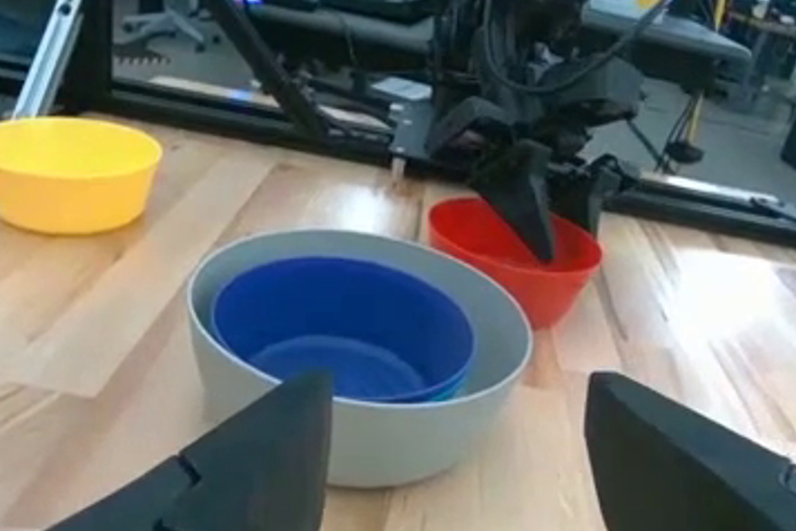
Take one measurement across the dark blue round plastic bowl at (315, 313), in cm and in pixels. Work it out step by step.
Real size ≈ 12.2 cm
Opposite edges: (216, 294), (471, 358)
Size in pixels = √((471 - 216)² + (358 - 294)²) = 263 px
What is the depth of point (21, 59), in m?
0.75
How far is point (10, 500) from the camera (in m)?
0.27
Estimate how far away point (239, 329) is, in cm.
34.7
